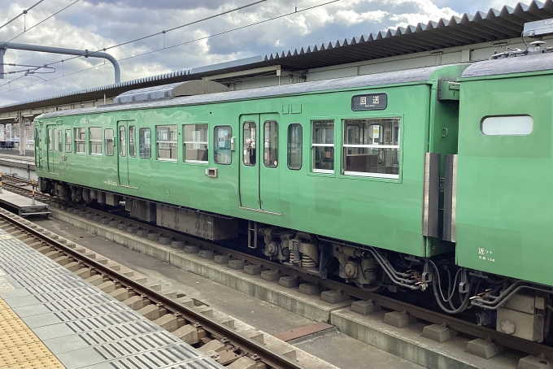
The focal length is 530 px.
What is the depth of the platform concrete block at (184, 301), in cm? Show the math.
Edge pixels: (175, 298), (193, 306)
Actual size: about 27.9 cm
Size in pixels = sqrt((193 - 175)^2 + (306 - 298)^2) = 20 px
Distance = focal length * actual size / size in pixels = 530 * 27.9 / 20 = 739.4 cm
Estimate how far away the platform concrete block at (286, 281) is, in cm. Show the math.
Edge pixels: (278, 282), (297, 282)
Actual size: about 34.1 cm
Size in pixels = 297 - 278 = 19 px
Distance = focal length * actual size / size in pixels = 530 * 34.1 / 19 = 951.2 cm
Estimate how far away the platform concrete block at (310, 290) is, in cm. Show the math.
Edge pixels: (298, 286), (319, 291)
Actual size: about 35.5 cm
Size in pixels = sqrt((319 - 298)^2 + (291 - 286)^2) = 22 px
Distance = focal length * actual size / size in pixels = 530 * 35.5 / 22 = 855.2 cm
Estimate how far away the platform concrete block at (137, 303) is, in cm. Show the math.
Edge pixels: (121, 301), (150, 303)
Actual size: about 41.7 cm
Size in pixels = sqrt((150 - 121)^2 + (303 - 301)^2) = 29 px
Distance = focal length * actual size / size in pixels = 530 * 41.7 / 29 = 762.1 cm
